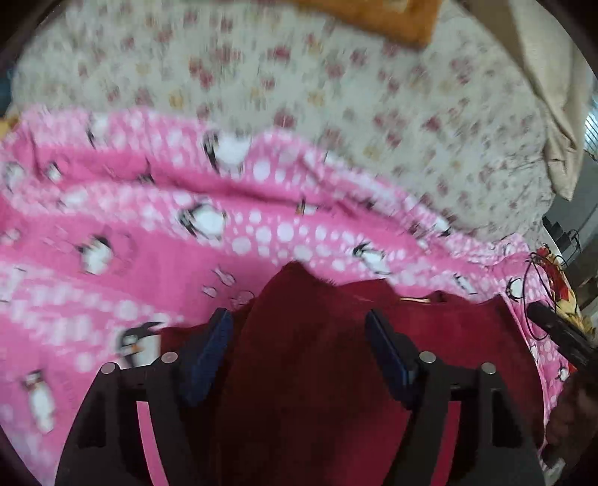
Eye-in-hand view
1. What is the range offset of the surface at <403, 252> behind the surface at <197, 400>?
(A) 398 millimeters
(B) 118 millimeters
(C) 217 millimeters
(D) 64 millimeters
C
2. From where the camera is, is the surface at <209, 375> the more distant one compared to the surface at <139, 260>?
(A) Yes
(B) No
B
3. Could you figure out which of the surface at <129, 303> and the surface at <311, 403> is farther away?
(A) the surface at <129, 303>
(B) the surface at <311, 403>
A
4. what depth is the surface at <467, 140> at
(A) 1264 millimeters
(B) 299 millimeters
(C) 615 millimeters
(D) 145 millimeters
B
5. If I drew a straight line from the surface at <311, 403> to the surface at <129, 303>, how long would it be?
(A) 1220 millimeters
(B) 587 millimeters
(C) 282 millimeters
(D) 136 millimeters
D
